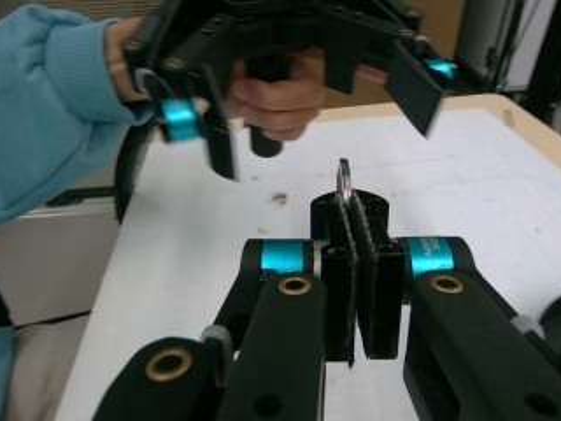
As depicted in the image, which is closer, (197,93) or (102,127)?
(197,93)

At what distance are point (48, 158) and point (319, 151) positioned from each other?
1.013ft

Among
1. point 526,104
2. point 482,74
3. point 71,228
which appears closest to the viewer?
point 526,104

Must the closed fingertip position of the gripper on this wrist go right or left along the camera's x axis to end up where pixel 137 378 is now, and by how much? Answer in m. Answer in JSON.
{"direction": "left", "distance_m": 0.036}

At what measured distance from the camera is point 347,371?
0.26 metres

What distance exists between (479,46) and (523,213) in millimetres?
2081

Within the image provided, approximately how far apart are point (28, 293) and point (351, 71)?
147.8 centimetres

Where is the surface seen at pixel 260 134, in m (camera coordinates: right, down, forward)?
(-0.013, -0.053, 0.266)

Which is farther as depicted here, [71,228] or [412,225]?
[71,228]

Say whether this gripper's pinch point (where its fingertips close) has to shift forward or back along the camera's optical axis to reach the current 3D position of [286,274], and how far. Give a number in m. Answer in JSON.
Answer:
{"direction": "back", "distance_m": 0.039}

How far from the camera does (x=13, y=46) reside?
0.27 m

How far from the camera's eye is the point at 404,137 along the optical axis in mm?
516

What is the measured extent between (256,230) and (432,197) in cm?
19.5

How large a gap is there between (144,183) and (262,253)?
1.379ft

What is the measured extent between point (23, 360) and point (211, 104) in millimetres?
434

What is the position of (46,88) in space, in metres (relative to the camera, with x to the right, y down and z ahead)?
(-0.163, -0.085, 0.276)

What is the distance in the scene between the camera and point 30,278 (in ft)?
4.56

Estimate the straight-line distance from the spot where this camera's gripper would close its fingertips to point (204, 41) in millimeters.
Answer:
107

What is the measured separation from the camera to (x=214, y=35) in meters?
0.17

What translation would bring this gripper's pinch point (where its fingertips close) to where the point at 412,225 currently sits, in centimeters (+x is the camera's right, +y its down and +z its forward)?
(11.7, 0.9, 26.5)

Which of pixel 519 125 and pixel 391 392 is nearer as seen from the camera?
pixel 391 392

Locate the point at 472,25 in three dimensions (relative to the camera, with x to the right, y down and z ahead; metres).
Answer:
(1.087, -1.047, 2.069)

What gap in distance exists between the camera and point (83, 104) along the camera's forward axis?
281mm

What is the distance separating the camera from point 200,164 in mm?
502

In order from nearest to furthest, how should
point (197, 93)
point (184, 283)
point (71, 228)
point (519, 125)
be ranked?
point (197, 93), point (184, 283), point (519, 125), point (71, 228)

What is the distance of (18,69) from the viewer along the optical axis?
269mm

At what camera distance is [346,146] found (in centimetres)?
50.9
